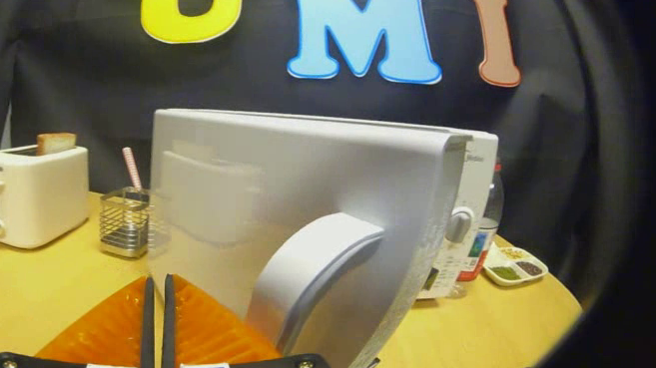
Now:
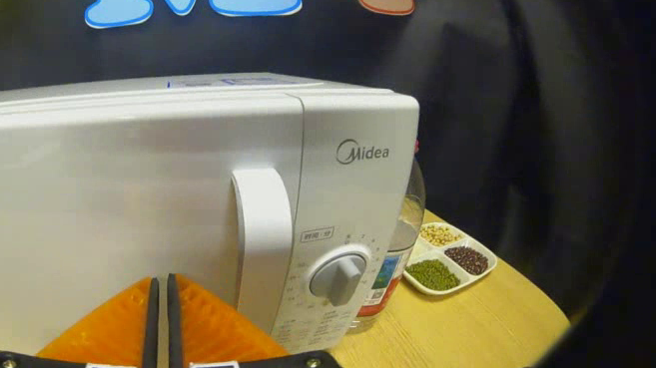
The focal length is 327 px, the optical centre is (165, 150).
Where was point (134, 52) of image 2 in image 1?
[323, 100]
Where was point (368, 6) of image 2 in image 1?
[487, 79]
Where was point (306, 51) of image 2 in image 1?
[443, 113]
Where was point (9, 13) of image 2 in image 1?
[219, 50]
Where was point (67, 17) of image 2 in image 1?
[272, 64]
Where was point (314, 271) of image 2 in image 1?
[448, 223]
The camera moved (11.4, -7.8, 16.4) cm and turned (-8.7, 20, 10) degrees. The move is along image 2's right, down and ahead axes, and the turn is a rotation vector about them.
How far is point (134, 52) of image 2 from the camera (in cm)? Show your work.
In image 1: (323, 100)
Lens distortion: too large to triangulate
Depth ≈ 47.1 cm
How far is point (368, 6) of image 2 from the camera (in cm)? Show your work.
In image 1: (487, 79)
Lens distortion: too large to triangulate
Depth ≈ 41.6 cm
